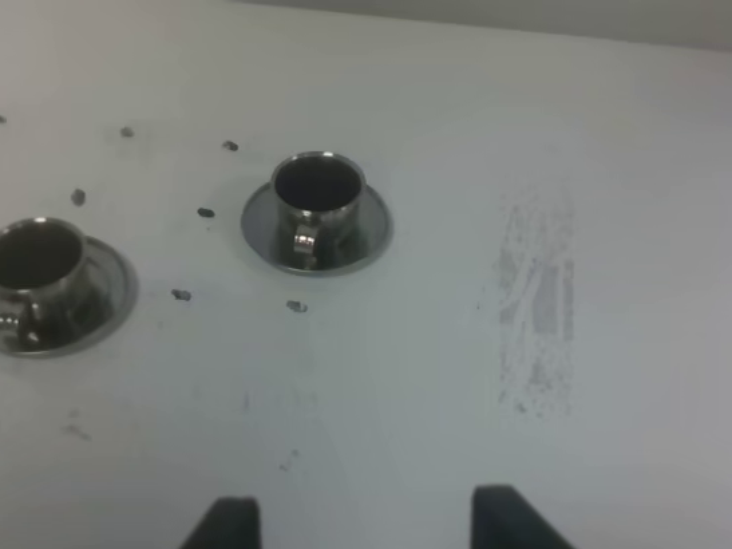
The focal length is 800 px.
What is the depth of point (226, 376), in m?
0.45
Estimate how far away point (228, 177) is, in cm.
55.7
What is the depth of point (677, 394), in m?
0.44
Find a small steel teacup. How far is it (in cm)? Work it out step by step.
Position in the image: (317, 186)
Endpoints: (302, 153), (341, 240)
Size in pixels = √((341 - 302)² + (240 - 153)²) = 95 px
Physical size ≈ 6.2 cm
Depth = focal length · physical size / size in pixels = 800 · 6.2 / 95 = 52.2 cm
